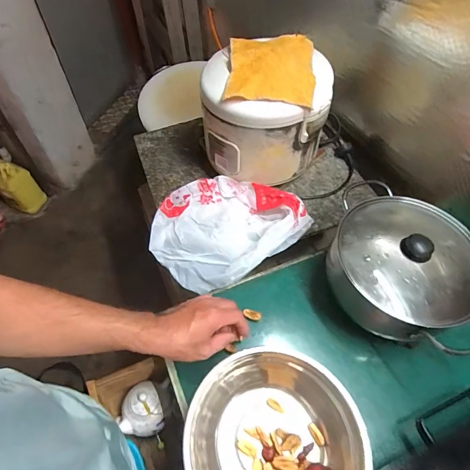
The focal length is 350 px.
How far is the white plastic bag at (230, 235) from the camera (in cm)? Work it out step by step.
Edge pixels: (172, 277), (295, 194)
True size ≈ 30.2 cm
Size in the image = √((295 - 172)² + (277 - 194)²) = 148 px
Depth = focal length × true size / size in the image = 350 × 30.2 / 148 = 71.4 cm
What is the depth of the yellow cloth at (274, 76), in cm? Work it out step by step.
Edge pixels: (225, 84), (315, 84)
True size ≈ 16.7 cm
Size in the image = 315 - 225 = 90 px
Depth = focal length × true size / size in the image = 350 × 16.7 / 90 = 64.9 cm
